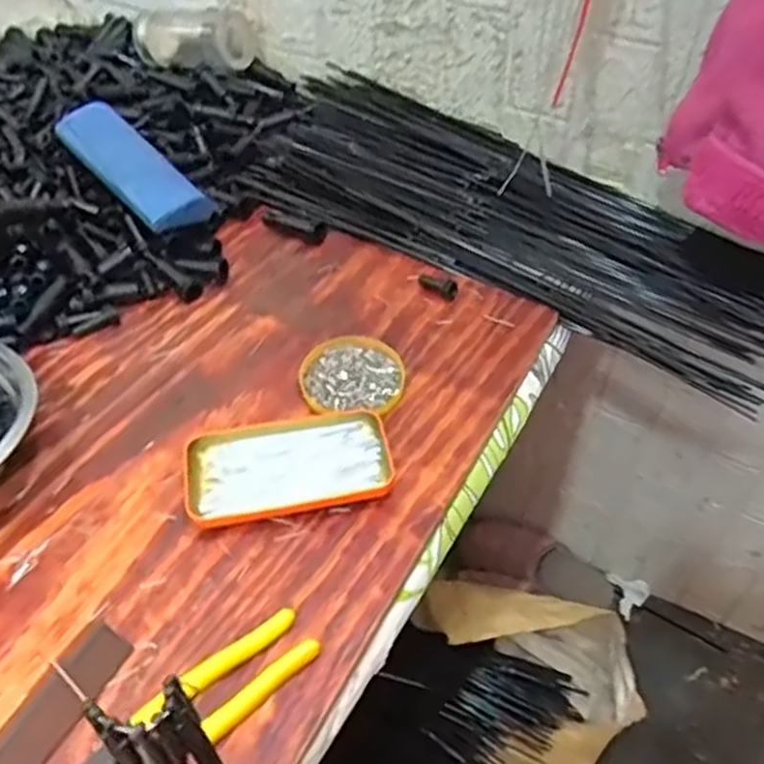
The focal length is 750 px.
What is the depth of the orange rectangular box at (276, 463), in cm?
54.3
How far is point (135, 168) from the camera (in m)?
0.69
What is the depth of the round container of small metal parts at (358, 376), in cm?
60.7
